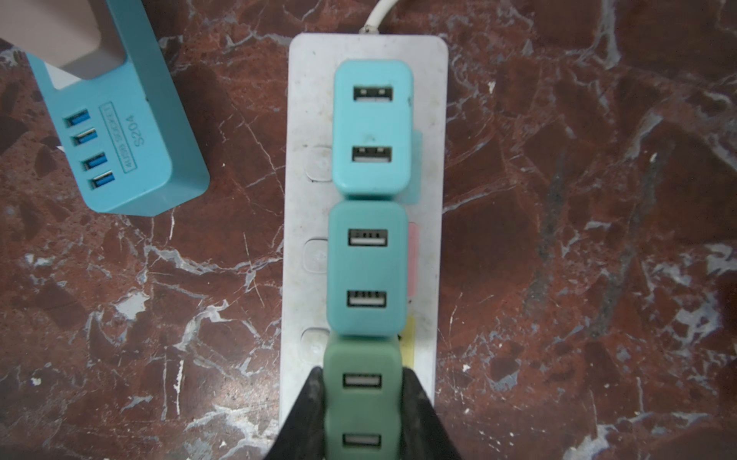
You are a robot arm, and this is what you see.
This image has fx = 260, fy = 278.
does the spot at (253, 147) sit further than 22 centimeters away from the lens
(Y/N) N
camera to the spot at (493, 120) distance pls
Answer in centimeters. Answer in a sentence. The range from the camera to the spot at (493, 120) is 15.5 centimeters.
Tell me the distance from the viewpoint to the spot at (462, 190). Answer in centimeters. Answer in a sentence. Along the camera's viewing axis, the spot at (462, 190) is 15.6 centimeters out.
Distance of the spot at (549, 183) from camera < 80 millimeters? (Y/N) N
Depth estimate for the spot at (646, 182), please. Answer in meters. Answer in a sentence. The range from the camera to the spot at (646, 182) is 0.153 meters.
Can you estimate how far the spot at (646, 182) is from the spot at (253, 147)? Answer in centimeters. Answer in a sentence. The Euclidean distance from the spot at (253, 147) to the spot at (646, 182) measures 23.5 centimeters.
